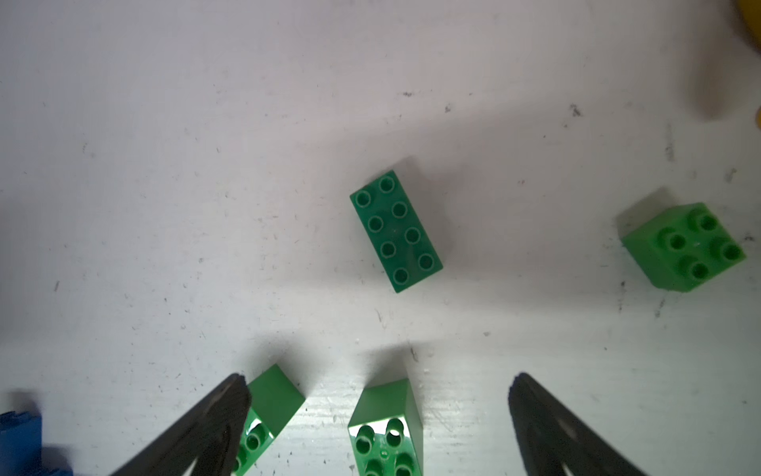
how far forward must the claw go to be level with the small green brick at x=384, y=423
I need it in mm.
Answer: Something like 20 millimetres.
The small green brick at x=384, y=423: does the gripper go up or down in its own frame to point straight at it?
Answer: It's down in the gripper's frame.
